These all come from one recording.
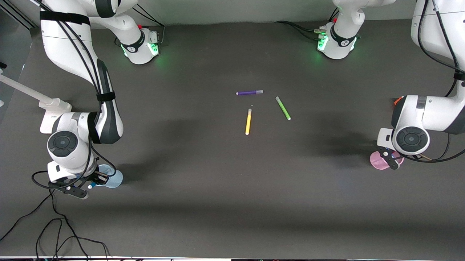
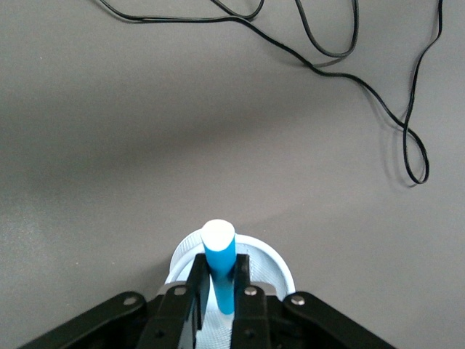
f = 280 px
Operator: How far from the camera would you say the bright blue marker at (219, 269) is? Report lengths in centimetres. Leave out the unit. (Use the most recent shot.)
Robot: 13.9
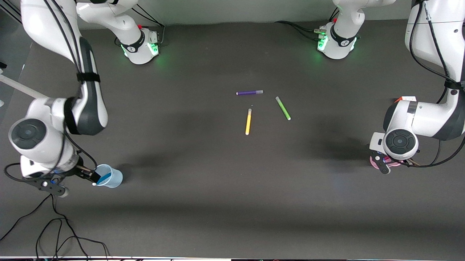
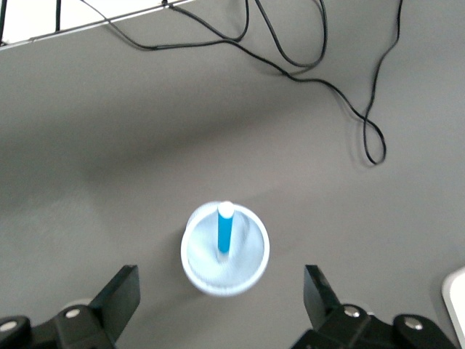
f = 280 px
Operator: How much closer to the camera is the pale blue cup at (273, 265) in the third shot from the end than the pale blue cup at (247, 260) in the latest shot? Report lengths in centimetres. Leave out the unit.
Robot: 13.1
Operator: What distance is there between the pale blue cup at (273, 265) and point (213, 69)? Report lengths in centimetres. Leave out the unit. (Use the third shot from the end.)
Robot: 20.8
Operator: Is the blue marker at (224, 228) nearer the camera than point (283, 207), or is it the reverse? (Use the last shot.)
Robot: blue marker at (224, 228)
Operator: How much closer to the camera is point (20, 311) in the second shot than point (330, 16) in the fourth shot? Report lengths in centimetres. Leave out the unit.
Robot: 20.1
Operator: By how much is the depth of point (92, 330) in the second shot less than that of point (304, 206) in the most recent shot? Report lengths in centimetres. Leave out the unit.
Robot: 31.1
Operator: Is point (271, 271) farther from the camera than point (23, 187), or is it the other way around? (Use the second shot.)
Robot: point (23, 187)
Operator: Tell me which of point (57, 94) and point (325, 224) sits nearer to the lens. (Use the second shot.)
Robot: point (57, 94)
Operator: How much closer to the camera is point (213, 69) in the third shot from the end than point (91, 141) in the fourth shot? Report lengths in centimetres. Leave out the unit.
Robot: 5.7
